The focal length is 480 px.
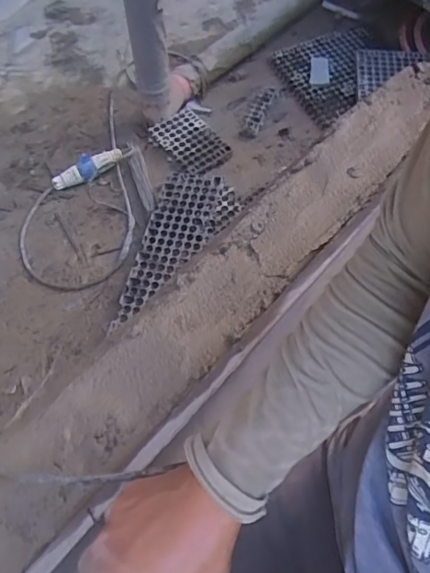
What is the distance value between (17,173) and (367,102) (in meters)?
1.08

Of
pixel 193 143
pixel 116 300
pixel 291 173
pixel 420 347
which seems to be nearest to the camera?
pixel 420 347

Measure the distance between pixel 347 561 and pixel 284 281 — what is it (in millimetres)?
265

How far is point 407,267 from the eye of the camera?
340 millimetres

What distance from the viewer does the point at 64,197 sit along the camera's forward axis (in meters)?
1.32

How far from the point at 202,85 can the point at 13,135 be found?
0.60 m

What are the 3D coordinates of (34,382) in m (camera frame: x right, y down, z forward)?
(-0.398, 0.211, 1.080)

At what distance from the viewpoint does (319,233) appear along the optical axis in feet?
1.82

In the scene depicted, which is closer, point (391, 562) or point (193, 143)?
point (391, 562)

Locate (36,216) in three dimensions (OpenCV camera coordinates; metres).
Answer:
(-0.476, -0.188, 1.291)

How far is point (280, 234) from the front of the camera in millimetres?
552

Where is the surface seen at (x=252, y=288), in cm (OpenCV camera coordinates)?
(4.2, 0.2, 52.5)

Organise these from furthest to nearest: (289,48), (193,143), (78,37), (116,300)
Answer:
(78,37) > (289,48) > (193,143) > (116,300)

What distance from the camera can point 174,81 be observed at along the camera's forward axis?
4.423 ft

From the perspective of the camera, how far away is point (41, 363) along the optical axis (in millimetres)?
1102

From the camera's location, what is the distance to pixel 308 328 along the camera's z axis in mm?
361

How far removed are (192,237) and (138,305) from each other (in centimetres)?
20.8

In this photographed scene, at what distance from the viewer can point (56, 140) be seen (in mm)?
1453

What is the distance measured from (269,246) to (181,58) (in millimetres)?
1313

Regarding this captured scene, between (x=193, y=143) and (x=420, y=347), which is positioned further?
(x=193, y=143)

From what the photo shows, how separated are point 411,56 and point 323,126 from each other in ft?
1.21

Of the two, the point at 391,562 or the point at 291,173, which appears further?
the point at 291,173

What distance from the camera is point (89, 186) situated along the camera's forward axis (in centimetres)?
133.5
